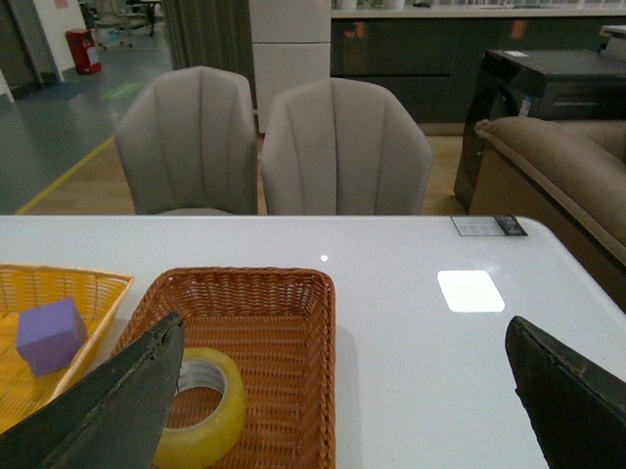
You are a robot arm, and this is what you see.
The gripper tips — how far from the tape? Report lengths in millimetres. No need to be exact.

327

